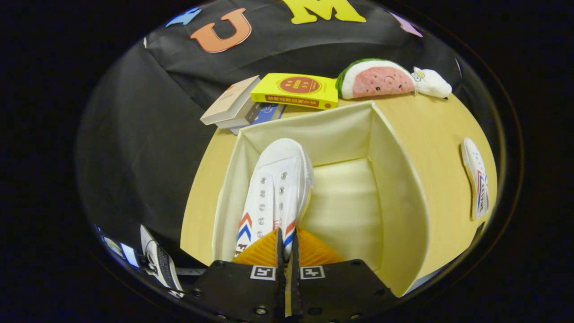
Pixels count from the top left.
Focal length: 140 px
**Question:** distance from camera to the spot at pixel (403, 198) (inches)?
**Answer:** 4.5 inches.

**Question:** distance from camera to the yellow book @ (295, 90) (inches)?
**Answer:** 14.7 inches.

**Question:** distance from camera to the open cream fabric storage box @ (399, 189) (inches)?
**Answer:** 5.0 inches.

